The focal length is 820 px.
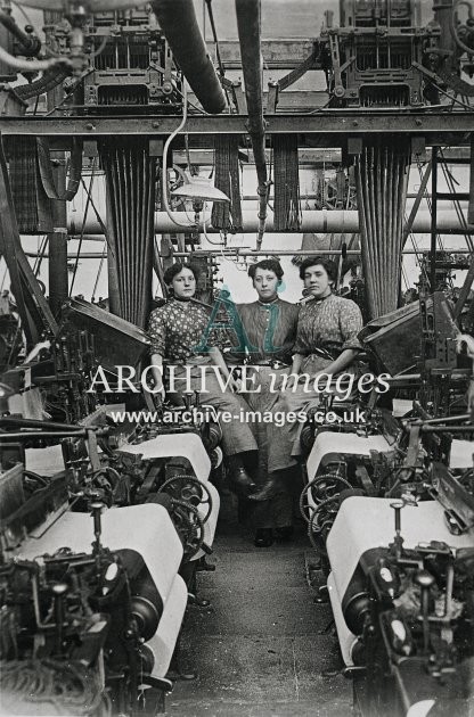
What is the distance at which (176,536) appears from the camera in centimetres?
329

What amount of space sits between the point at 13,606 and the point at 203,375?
3.77 m

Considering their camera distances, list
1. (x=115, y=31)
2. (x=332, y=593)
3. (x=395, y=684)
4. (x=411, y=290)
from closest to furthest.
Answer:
(x=395, y=684) → (x=332, y=593) → (x=115, y=31) → (x=411, y=290)

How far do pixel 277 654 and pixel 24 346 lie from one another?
7.09 ft

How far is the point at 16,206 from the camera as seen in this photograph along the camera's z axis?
5184 mm

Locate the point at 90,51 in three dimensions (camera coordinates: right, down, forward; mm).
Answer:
(-959, -2012, 5398)

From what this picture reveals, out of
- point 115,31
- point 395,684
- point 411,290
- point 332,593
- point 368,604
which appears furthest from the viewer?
point 411,290

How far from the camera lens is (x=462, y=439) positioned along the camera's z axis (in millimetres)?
4047

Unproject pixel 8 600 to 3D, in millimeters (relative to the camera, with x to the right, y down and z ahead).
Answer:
(-601, 637, 2168)

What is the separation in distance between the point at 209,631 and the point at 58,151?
3642 millimetres

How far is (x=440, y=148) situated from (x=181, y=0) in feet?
12.9

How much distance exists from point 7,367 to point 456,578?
2174 millimetres

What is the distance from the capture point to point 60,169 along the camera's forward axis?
20.5 ft

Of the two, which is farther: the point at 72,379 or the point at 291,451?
the point at 291,451

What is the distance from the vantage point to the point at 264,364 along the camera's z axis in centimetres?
605

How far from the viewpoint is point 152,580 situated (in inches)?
107

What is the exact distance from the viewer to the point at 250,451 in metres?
5.72

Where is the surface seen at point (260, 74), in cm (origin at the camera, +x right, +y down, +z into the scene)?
(9, -104, 301)

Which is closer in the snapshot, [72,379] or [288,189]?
[72,379]

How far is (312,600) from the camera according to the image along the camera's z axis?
4.34 m

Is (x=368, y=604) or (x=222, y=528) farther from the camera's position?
(x=222, y=528)

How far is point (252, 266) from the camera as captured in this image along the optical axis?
5918 mm

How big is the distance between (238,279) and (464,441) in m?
10.7
